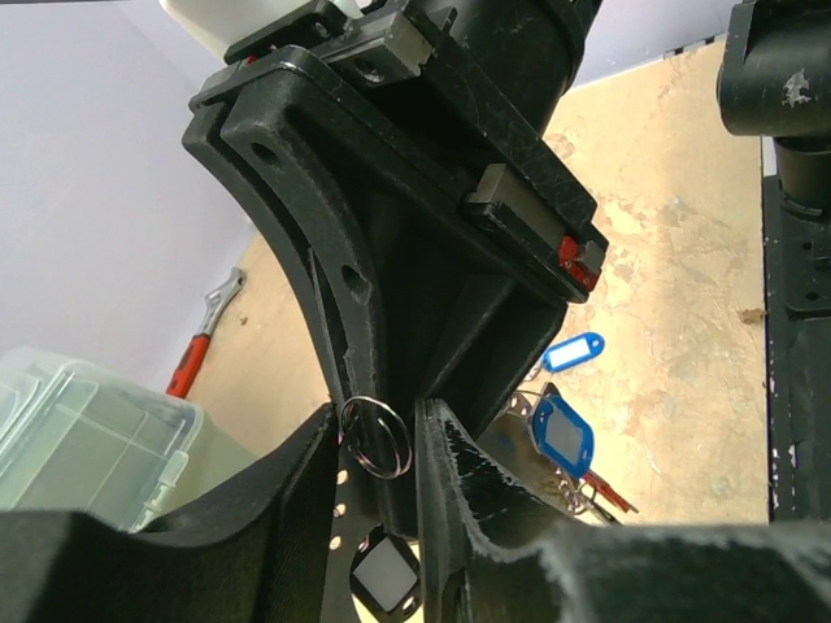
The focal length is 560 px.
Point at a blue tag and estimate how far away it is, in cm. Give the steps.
Location: (583, 347)
Edges: (543, 363), (604, 340)
Span in the image = √((604 - 543)² + (363 - 340)²) = 65 px
Actual span ≈ 4.8 cm
Depth = focal length · actual span / span in the image = 560 · 4.8 / 65 = 41.4 cm
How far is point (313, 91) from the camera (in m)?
0.106
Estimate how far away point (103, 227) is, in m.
0.745
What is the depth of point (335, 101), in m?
0.108
